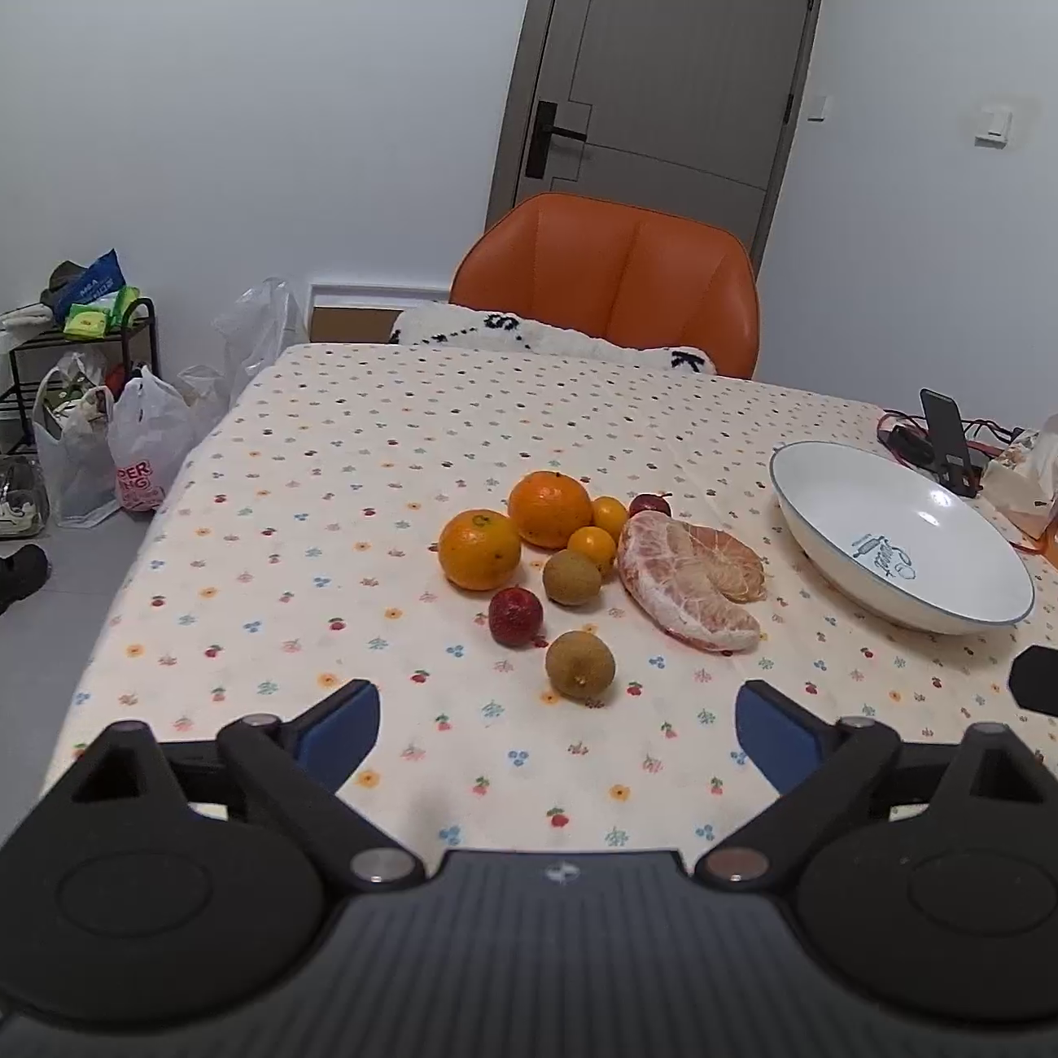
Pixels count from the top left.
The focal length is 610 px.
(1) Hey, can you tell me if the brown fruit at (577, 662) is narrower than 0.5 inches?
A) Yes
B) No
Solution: B
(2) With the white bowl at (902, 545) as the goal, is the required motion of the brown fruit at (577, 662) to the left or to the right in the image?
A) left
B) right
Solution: B
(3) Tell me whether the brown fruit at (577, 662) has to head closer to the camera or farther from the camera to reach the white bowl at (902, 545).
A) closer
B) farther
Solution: B
